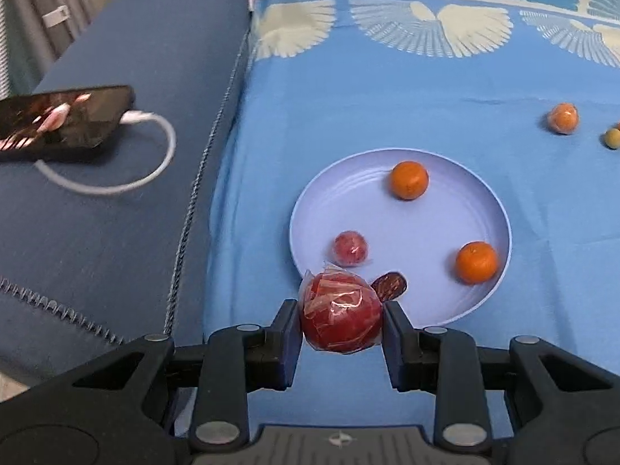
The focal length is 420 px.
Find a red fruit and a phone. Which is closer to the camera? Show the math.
Red fruit: at (338, 306), depth ≈ 13.6 cm
Phone: at (56, 125), depth ≈ 26.3 cm
Comparison: 13.6 < 26.3
Closer to the camera: red fruit
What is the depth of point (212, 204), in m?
0.413
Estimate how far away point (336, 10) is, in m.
0.645
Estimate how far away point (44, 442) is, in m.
0.047
